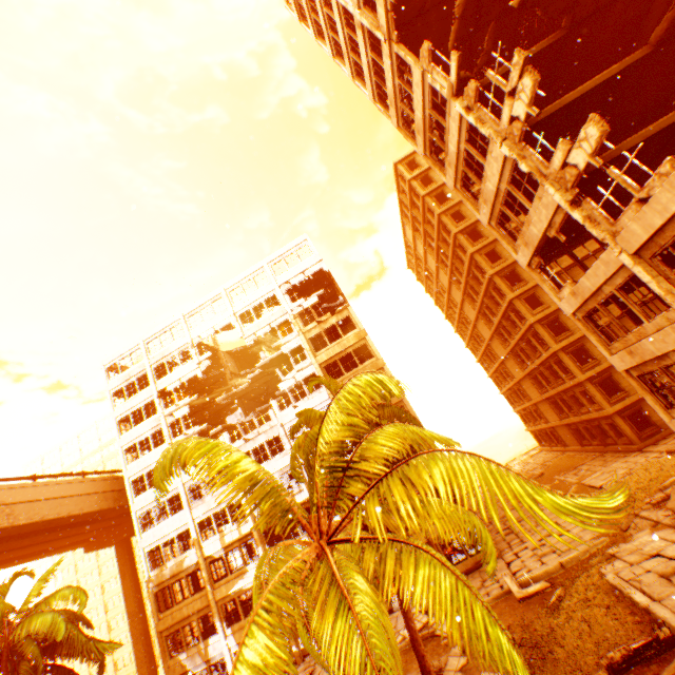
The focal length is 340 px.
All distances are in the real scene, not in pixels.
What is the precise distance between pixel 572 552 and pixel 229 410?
29958 mm

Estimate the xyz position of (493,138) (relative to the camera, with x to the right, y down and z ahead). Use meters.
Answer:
(6.17, -7.88, 13.38)

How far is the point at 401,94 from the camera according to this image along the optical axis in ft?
61.6

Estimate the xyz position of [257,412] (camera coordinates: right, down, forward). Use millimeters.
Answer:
(-7550, 7150, 32000)

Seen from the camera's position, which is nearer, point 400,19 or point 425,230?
point 400,19

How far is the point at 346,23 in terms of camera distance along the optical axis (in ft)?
66.0

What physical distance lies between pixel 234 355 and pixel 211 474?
121 feet

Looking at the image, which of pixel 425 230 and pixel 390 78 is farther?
pixel 425 230

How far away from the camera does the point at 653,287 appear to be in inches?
408

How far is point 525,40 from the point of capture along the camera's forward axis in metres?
16.9

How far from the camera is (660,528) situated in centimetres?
1392

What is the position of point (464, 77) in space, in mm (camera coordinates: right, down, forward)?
(5292, -10827, 14055)

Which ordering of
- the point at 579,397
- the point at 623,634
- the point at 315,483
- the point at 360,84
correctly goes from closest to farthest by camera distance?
the point at 315,483
the point at 623,634
the point at 360,84
the point at 579,397

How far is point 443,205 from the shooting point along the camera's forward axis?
3691cm

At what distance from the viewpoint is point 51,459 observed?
2916 inches

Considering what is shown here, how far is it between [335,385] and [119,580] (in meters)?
73.4

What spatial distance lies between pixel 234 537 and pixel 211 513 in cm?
284

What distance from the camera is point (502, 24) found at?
15453 mm

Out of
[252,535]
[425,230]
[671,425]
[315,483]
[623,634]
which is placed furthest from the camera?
[425,230]

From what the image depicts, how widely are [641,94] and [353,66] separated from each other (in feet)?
53.0

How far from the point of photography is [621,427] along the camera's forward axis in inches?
1052

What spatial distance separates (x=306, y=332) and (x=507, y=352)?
24838 millimetres

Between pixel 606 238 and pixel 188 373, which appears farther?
pixel 188 373
